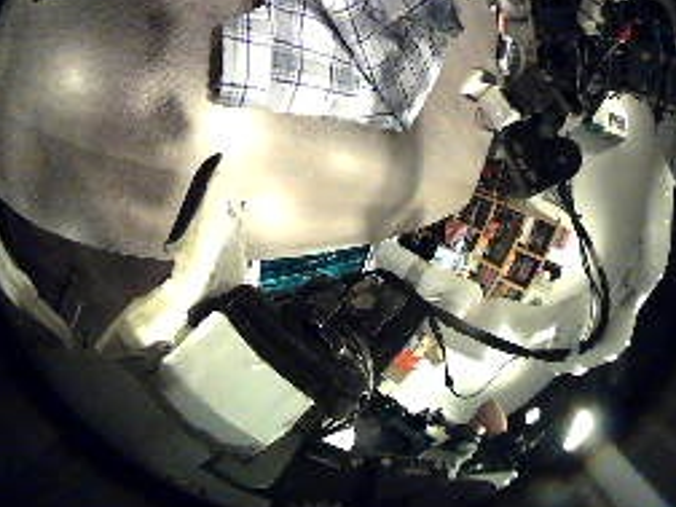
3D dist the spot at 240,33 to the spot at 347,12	11.9 cm.
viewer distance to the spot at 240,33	7.0 cm.
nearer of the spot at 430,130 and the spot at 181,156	The spot at 181,156.
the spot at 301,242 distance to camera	29.6 cm.
